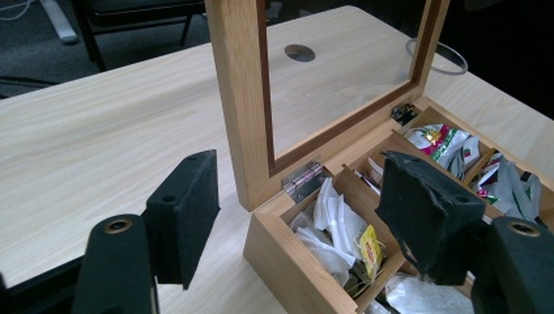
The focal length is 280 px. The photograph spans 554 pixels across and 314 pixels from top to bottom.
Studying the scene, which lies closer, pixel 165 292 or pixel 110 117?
pixel 165 292

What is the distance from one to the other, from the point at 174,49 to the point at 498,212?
151.1 cm

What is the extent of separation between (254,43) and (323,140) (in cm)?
9.9

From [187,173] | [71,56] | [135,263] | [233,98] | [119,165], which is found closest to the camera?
[135,263]

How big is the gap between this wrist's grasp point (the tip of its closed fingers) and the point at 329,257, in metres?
0.077

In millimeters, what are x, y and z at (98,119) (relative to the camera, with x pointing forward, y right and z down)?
(294, -186, -39)

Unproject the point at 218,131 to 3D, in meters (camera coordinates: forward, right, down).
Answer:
(0.312, -0.064, -0.028)

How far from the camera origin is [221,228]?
244mm

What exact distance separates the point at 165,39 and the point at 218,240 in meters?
1.487

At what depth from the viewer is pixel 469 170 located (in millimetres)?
255

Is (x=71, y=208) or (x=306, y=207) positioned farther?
(x=71, y=208)

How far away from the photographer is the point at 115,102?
0.314 metres

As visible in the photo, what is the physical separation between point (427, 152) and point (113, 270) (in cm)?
26.9

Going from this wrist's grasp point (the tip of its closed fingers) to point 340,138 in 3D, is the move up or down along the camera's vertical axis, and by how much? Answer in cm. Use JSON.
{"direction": "up", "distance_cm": 2.2}

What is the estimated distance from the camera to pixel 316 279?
0.157 meters

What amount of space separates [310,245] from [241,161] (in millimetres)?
66

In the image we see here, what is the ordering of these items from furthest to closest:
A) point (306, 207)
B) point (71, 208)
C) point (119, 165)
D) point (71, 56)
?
point (71, 56)
point (119, 165)
point (71, 208)
point (306, 207)

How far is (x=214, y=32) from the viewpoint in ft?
0.384

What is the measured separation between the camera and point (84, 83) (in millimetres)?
325

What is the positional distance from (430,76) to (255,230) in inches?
16.78

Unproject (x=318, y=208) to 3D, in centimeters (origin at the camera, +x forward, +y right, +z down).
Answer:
(18.8, 2.7, 3.4)

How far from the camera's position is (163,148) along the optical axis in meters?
0.285

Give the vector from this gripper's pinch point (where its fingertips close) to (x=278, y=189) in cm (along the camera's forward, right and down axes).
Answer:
(7.4, -0.8, 1.4)

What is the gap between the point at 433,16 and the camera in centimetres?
23.8

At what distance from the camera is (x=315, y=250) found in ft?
0.554

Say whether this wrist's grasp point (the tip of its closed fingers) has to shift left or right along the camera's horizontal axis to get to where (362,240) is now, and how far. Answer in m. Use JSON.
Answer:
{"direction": "right", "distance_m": 0.046}
